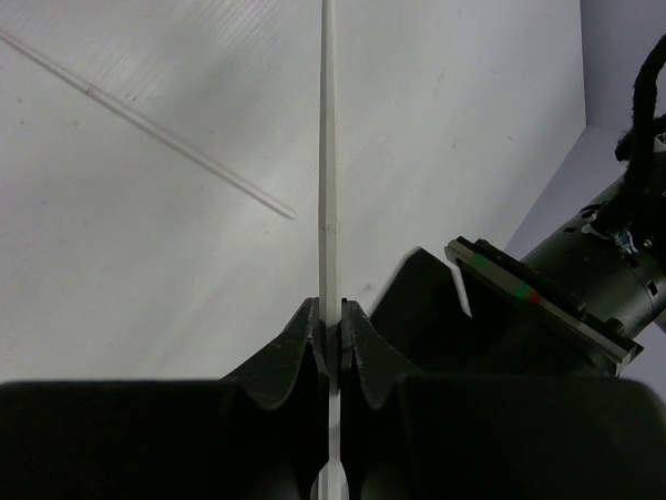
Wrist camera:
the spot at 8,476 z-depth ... 3.0 centimetres
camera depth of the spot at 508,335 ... 15.7 centimetres
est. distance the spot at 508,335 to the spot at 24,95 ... 25.2 centimetres
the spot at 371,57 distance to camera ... 36.5 centimetres
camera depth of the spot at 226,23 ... 27.2 centimetres
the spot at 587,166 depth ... 75.2 centimetres
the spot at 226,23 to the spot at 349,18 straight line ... 10.8 centimetres
